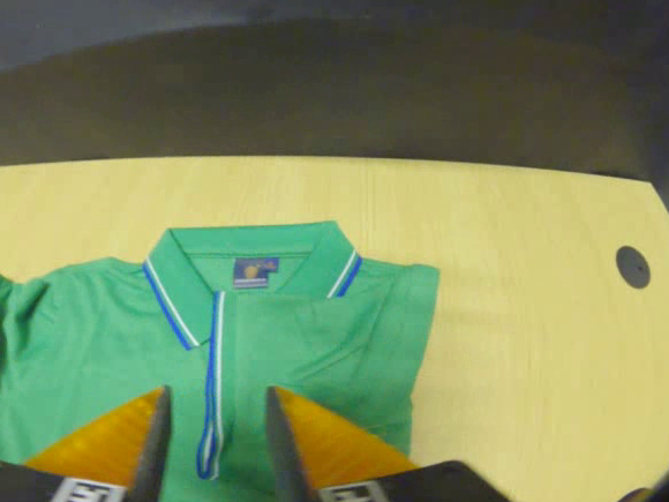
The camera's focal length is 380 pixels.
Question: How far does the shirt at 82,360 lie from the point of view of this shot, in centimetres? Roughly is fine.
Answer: 22 cm

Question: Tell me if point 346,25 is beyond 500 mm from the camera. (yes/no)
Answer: no

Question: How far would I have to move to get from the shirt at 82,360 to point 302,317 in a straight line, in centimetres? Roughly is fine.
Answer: 17 cm

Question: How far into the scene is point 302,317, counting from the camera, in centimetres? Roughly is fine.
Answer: 26 cm

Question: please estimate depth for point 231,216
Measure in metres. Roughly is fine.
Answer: 0.33 m

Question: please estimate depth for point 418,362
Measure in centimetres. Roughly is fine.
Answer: 23 cm

